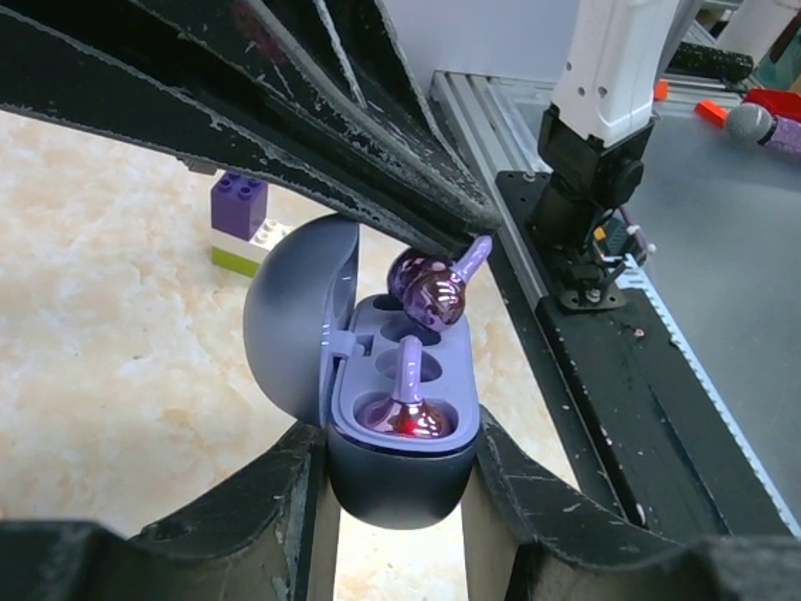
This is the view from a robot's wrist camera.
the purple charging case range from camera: 5 inches
